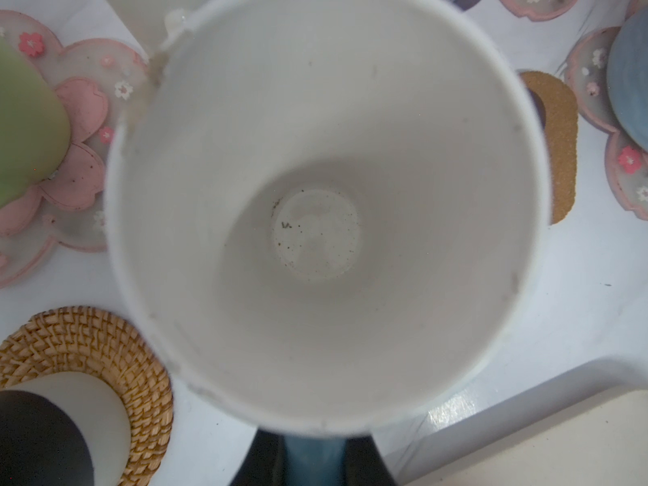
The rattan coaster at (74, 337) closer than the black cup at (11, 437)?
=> no
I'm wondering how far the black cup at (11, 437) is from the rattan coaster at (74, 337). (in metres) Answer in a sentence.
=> Measured point to point, the rattan coaster at (74, 337) and the black cup at (11, 437) are 0.061 metres apart.
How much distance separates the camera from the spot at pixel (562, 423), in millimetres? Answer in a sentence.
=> The spot at pixel (562, 423) is at a depth of 157 millimetres.
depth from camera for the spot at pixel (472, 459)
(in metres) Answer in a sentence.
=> The camera is separated from the spot at pixel (472, 459) by 0.156 metres.
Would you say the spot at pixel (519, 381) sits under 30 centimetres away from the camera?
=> yes
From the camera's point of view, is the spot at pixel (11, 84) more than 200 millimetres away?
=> no
